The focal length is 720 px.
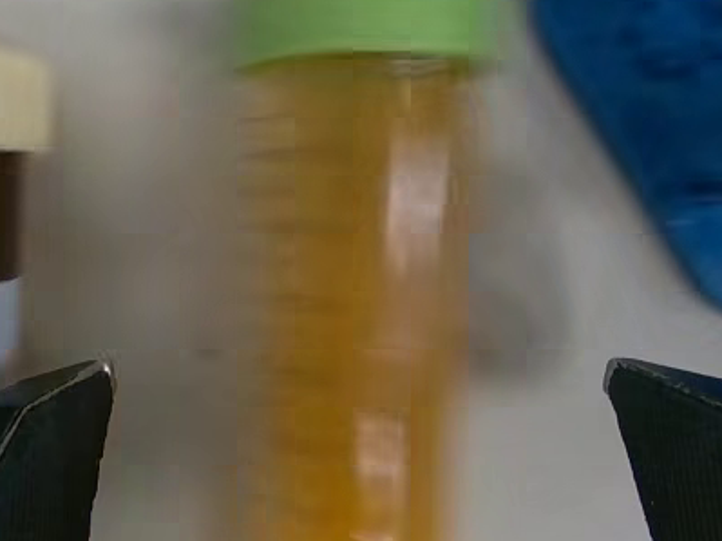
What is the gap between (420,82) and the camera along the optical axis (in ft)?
0.302

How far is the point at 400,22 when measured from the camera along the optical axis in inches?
3.42

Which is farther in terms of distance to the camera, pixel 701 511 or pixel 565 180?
pixel 565 180

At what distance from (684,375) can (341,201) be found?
0.048 meters

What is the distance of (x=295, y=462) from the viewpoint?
9.9cm

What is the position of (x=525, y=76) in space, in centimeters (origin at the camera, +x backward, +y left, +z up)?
(-11.7, -2.6, 3.0)

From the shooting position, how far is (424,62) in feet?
0.298

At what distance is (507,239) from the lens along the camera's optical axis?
0.389 ft

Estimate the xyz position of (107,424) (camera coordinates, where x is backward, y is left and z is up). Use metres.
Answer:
(-0.097, 0.036, -0.022)

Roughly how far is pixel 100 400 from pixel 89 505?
0.046 feet

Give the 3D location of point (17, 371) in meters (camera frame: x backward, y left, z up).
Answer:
(-0.107, 0.054, -0.016)

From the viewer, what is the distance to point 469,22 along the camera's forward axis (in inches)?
3.63

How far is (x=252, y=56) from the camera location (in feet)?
0.306

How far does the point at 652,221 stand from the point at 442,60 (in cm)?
5.0

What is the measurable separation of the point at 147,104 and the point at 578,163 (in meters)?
0.068

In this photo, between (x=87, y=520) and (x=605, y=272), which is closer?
(x=87, y=520)

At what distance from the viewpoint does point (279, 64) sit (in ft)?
0.302

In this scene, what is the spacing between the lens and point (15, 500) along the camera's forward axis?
0.065 m

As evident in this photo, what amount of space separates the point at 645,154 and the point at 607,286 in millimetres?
21
